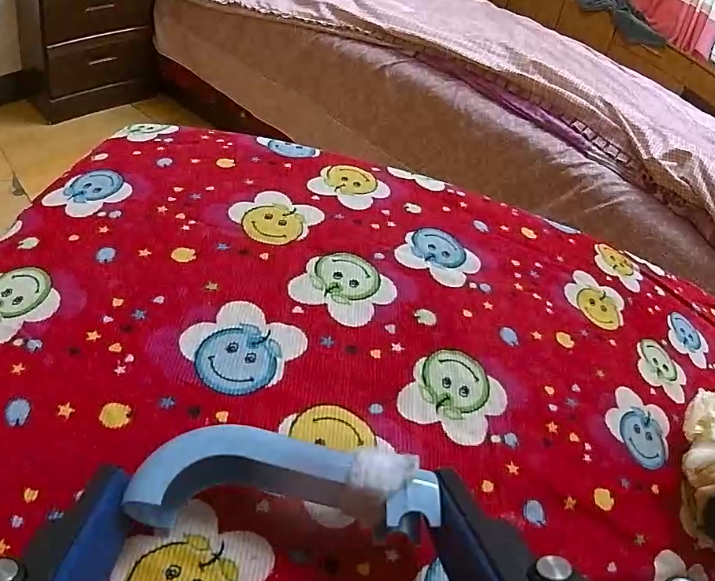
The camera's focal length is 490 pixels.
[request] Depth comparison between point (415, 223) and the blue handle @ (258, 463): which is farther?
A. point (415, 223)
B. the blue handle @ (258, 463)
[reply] A
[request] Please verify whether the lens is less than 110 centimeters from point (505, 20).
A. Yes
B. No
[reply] B
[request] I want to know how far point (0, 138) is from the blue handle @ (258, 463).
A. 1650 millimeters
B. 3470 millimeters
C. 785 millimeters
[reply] A
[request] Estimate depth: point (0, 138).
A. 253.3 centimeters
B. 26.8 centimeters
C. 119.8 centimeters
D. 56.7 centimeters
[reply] C
